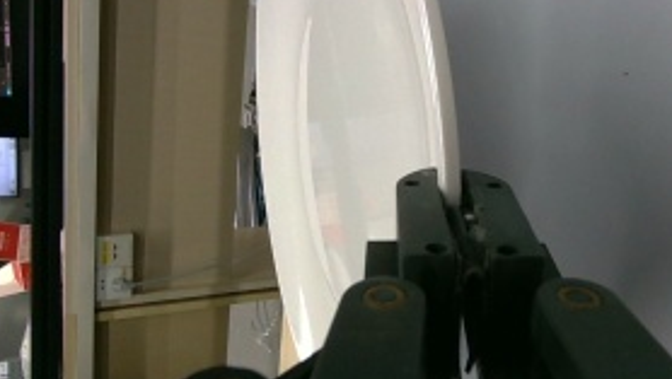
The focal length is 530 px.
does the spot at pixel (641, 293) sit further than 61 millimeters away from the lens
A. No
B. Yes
B
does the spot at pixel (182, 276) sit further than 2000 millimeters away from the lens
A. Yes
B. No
B
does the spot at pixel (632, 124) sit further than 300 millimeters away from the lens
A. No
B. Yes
A
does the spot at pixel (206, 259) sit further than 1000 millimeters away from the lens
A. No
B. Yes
B
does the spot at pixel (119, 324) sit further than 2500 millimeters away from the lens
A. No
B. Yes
A
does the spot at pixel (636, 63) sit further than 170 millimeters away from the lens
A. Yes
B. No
B
